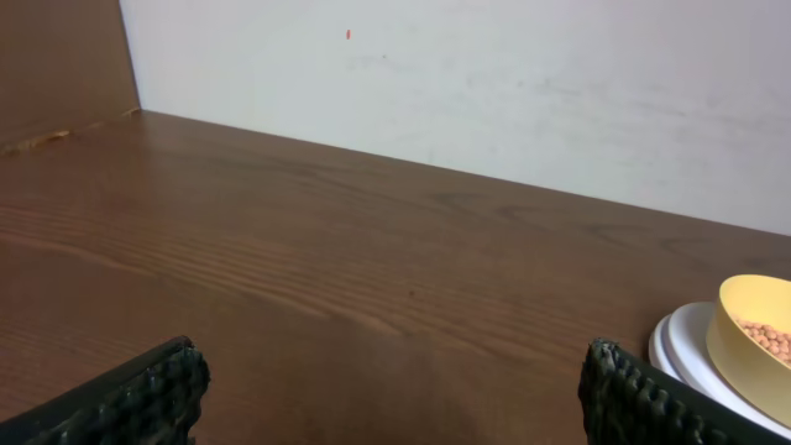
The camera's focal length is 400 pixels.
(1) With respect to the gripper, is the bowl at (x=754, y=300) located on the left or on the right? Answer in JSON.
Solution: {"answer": "right"}
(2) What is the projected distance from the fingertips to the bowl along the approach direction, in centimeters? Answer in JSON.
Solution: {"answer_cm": 17.9}
